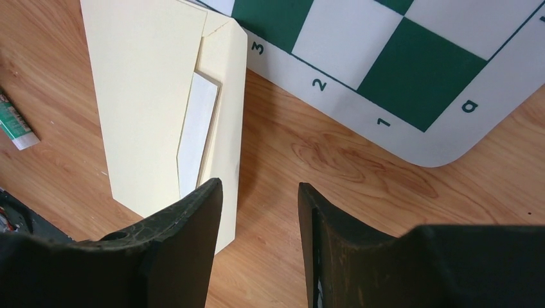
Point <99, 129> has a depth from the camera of 0.243 m.
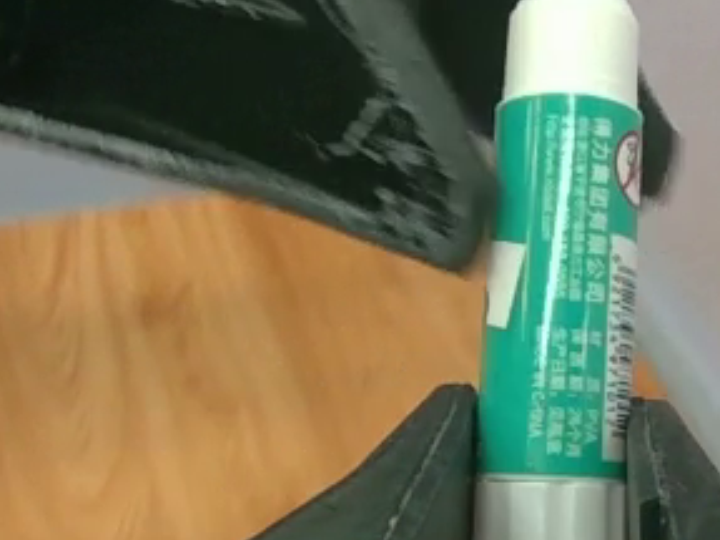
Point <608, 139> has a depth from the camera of 0.131 m.
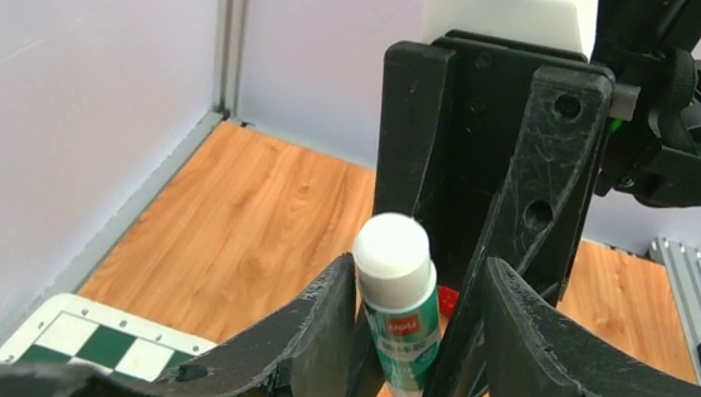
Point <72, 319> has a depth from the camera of 0.545 m.
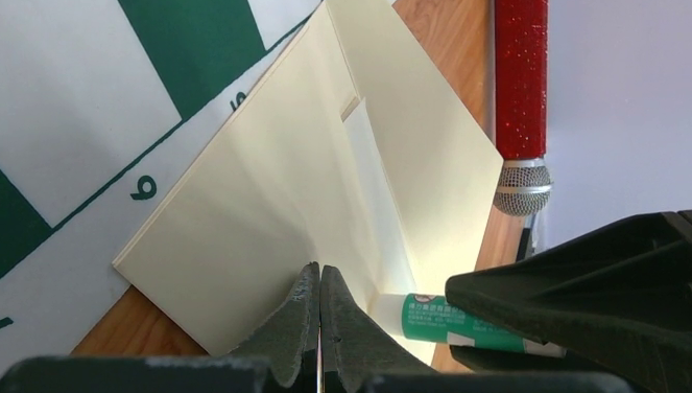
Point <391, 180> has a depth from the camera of 0.206 m.
